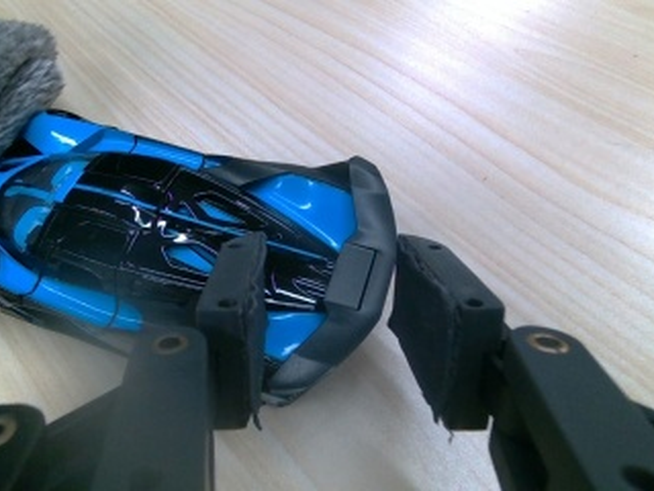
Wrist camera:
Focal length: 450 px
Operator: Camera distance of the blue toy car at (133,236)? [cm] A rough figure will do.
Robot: I'd say 10 cm.
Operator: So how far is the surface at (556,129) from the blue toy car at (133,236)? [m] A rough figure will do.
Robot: That's roughly 0.16 m.
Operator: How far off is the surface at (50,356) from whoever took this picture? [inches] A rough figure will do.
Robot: Maybe 5 in.
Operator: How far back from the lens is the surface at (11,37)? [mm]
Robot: Its depth is about 136 mm.
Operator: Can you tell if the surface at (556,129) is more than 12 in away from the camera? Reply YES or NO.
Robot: NO.
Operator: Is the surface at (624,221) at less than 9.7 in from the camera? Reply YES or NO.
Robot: YES.
